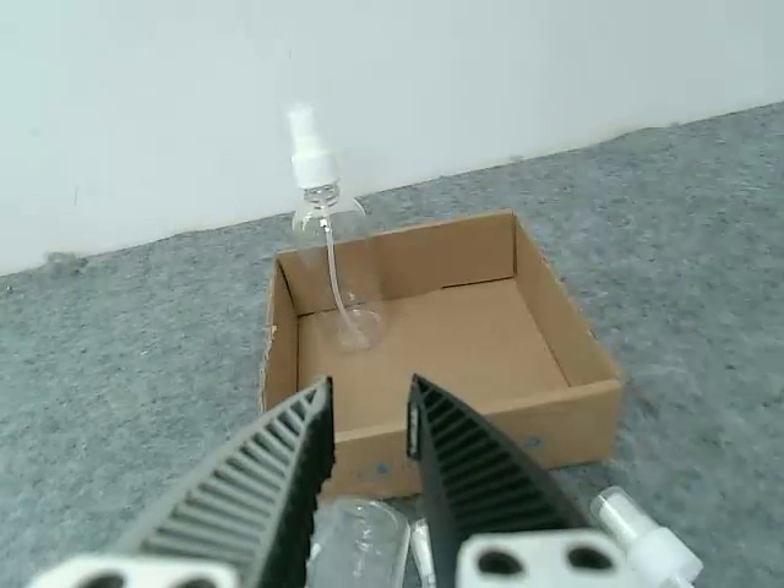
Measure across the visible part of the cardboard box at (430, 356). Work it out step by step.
Real size ≈ 16.6 cm
Edges: (264, 388), (588, 327)
Size in the image = √((588 − 264)² + (388 − 327)²) = 330 px
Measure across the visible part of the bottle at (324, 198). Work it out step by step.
Real size ≈ 15.2 cm
Edges: (305, 105), (355, 349)
Size in the image = √((355 − 305)² + (349 − 105)²) = 249 px
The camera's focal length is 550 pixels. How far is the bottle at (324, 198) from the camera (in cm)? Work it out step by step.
Distance from the camera = focal length × real size ÷ size in the image = 550 × 15.2 ÷ 249 = 33.6 cm
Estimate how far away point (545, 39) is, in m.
0.49
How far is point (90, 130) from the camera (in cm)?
45.6
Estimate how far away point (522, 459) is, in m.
0.10
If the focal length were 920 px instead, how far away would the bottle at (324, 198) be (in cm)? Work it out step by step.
Distance from the camera = focal length × real size ÷ size in the image = 920 × 15.2 ÷ 249 = 56.2 cm
